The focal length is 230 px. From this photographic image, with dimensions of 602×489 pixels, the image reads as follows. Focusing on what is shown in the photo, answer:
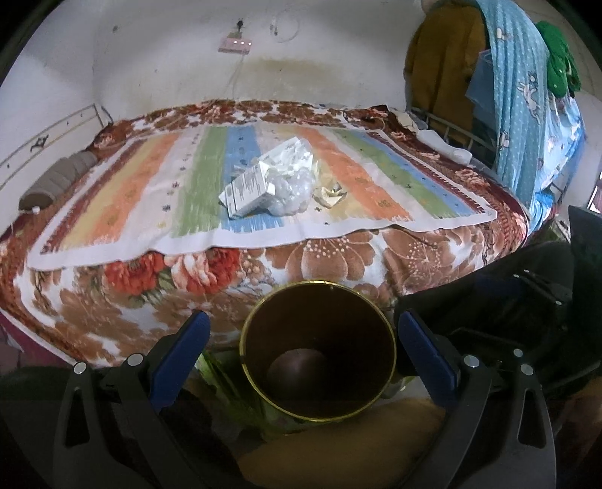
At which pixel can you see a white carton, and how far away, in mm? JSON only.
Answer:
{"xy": [247, 188], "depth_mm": 410}

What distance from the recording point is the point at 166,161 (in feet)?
2.094

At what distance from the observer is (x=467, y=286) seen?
33.2 centimetres

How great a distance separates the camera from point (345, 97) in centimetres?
127.2

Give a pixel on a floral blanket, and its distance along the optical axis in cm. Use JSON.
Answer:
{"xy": [339, 260], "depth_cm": 40.9}

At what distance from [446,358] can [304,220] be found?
39.4cm

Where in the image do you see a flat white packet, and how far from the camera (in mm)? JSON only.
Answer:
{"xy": [290, 151], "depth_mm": 481}

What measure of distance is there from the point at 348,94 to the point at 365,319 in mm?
1439

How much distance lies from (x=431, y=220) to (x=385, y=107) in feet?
4.069

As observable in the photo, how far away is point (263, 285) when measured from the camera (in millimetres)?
381

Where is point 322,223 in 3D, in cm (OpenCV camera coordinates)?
(3.5, -5.0, 45.3)

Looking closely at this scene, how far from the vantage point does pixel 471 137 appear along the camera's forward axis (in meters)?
0.919

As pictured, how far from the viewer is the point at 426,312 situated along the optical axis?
0.401m

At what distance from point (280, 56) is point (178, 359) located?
151.0cm

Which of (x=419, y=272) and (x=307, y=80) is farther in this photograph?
(x=307, y=80)

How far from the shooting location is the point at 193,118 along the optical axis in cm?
100.0

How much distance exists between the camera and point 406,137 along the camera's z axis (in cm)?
117.3

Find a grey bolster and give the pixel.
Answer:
[57, 181]

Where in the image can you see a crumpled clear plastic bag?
(292,188)

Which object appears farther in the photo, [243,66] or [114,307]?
[243,66]

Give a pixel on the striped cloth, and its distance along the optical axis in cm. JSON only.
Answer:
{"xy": [196, 188], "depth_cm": 51.3}

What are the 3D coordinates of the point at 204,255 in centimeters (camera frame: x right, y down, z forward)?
(-16.6, 1.1, 35.8)

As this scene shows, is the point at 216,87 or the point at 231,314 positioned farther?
the point at 216,87
